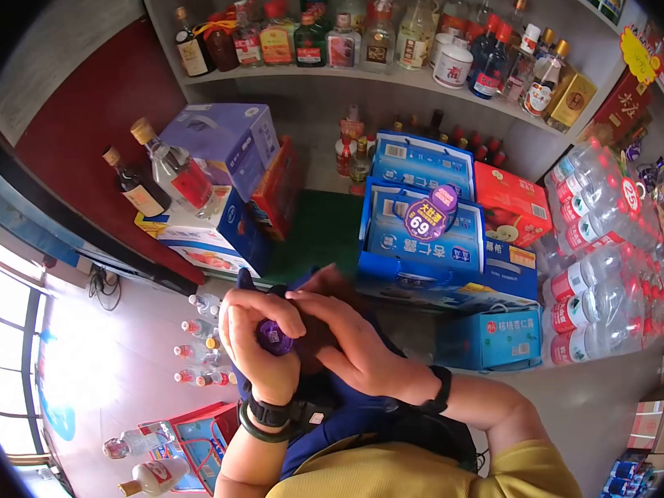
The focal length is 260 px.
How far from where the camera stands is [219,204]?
0.478 meters

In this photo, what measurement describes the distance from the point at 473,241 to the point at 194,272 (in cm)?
81.6

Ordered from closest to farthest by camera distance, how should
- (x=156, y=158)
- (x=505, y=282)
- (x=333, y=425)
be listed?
1. (x=156, y=158)
2. (x=333, y=425)
3. (x=505, y=282)

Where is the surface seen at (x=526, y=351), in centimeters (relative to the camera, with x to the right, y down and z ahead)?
(51.0, 26.5, 48.3)

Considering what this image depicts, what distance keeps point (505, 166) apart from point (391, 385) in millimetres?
769

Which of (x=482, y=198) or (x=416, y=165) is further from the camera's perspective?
(x=416, y=165)

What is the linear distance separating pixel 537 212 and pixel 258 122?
25.02 inches

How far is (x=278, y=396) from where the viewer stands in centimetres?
22.7

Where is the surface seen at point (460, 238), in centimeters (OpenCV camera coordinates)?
(24.1, -2.1, 43.6)

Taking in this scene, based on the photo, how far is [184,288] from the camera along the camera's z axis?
0.801 meters

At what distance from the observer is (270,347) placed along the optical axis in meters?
0.232

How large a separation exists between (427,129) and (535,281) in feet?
1.881

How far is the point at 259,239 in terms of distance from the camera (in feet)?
2.241

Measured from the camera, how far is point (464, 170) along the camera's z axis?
1.652 ft

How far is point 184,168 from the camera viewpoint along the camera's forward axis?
13.79 inches

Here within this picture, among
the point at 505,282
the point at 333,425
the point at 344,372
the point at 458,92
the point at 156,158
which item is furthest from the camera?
the point at 505,282

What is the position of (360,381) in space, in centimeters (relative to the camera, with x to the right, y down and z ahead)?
(2.9, 13.6, 23.7)

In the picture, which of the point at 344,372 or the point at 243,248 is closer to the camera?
the point at 344,372

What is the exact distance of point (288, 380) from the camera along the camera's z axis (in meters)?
0.235

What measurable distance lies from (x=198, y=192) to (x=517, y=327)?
0.781 meters

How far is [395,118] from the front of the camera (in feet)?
2.405

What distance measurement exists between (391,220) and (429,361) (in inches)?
21.22
